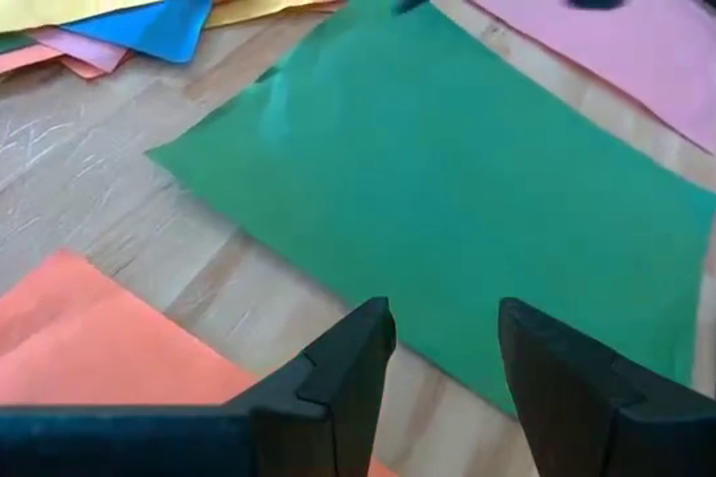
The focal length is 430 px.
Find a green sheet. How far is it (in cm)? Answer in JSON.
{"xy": [464, 199], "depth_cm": 25.9}
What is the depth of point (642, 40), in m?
0.41
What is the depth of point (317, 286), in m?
0.21
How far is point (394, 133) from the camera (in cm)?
26.4
